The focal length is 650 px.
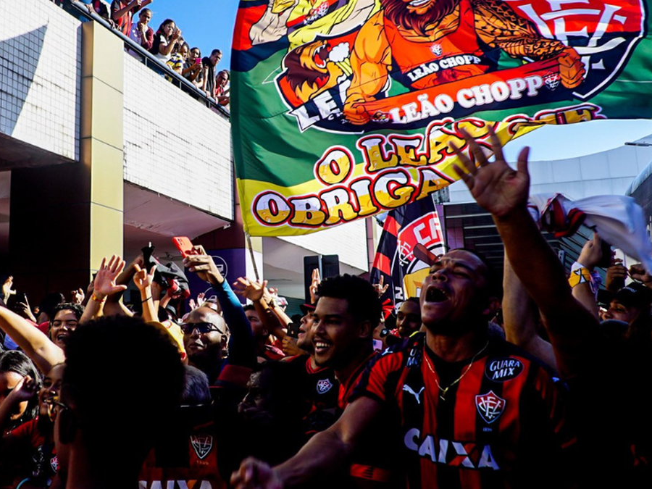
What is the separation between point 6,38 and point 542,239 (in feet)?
33.9

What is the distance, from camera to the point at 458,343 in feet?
8.56

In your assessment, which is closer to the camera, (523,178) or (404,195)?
(523,178)

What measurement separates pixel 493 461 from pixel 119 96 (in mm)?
11421

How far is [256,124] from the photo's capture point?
235 inches

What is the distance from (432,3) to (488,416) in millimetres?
4534

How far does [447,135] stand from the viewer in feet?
18.3

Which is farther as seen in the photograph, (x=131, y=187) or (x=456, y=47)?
(x=131, y=187)

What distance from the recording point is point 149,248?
4703mm

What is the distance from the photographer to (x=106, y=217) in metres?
11.7

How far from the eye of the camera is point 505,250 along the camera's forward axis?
2.10 metres

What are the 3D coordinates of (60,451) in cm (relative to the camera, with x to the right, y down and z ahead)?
(-78, 61, 195)

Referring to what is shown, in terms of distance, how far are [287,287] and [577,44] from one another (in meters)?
22.9

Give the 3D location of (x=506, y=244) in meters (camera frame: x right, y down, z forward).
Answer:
(0.57, 0.00, 2.03)

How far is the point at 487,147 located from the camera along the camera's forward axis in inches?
92.3

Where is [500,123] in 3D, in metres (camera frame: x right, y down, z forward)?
(1.51, -1.05, 5.56)

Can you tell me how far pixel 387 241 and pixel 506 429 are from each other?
7.17m

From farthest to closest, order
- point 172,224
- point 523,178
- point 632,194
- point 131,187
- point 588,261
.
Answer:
point 172,224
point 131,187
point 632,194
point 588,261
point 523,178

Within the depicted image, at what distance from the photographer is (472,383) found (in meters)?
2.47

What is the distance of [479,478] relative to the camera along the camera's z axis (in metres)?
2.29

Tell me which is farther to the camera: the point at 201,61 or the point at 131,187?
the point at 201,61

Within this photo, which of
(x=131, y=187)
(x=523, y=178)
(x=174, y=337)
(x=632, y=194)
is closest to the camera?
(x=523, y=178)

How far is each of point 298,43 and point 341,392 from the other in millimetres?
3731
